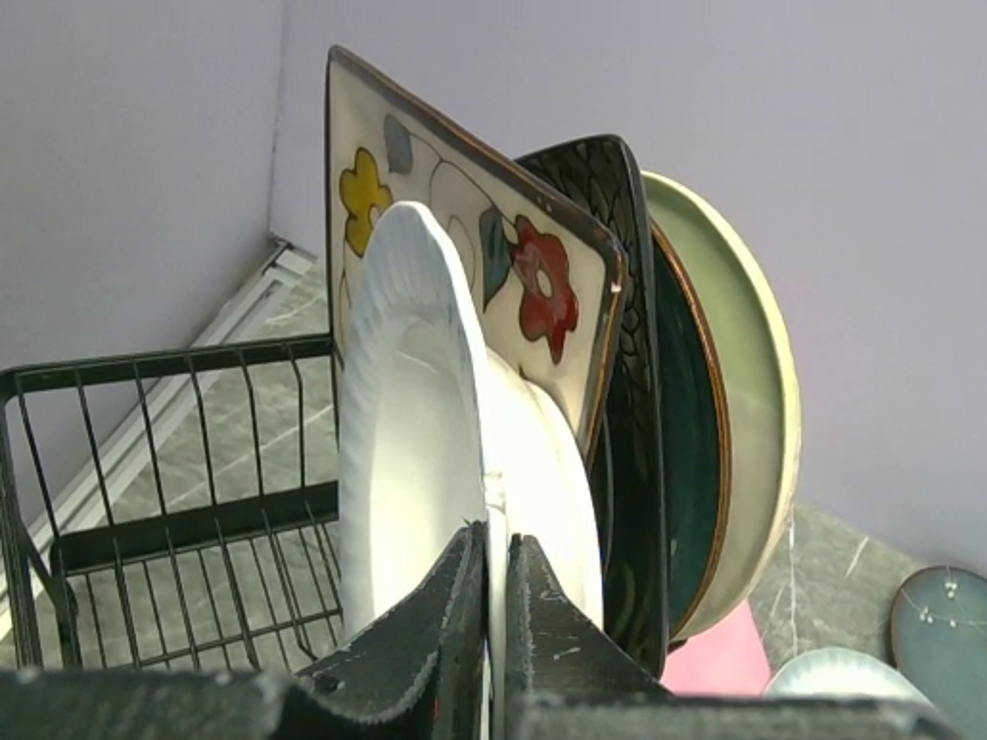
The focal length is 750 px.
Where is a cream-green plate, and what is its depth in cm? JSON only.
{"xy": [721, 267], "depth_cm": 27.1}
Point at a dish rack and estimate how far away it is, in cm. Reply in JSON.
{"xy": [194, 560], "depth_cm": 52.9}
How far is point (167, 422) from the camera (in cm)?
59.6
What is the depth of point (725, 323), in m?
0.267
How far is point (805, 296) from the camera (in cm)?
60.4
